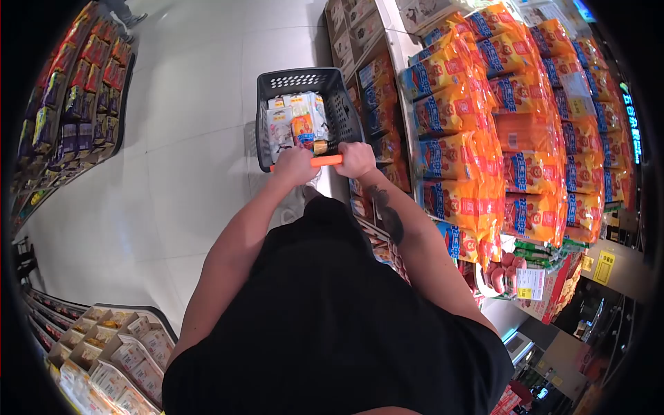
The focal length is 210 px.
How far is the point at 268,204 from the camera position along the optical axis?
42.1cm

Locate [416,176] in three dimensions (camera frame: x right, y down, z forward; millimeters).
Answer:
(255, -119, 616)

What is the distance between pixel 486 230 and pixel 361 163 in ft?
1.285

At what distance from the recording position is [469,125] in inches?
16.28

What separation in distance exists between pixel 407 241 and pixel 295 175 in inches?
11.01

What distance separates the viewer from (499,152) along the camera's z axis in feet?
1.465

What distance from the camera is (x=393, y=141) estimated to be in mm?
744

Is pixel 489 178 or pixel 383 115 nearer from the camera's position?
pixel 489 178

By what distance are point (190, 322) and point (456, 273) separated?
0.388 metres

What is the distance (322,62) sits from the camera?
1.212 metres

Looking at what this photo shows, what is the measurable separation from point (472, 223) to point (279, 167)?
0.495 m

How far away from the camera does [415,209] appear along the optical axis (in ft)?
1.259

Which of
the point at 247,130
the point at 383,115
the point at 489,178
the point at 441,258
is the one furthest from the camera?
the point at 247,130

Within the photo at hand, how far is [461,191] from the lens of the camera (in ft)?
1.503

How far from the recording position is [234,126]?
1.161 m

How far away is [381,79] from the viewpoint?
2.369ft

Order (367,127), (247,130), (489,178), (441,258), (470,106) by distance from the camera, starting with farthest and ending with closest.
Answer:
(247,130) > (367,127) > (489,178) > (470,106) > (441,258)

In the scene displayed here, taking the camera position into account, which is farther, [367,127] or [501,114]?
[367,127]

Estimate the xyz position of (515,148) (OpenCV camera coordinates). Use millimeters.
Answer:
(512, -186, 409)

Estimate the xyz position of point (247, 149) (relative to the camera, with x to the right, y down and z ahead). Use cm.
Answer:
(-55.3, -41.8, 124.3)

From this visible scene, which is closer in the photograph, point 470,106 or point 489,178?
point 470,106

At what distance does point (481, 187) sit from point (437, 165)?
5.53 inches

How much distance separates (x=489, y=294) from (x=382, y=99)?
847mm
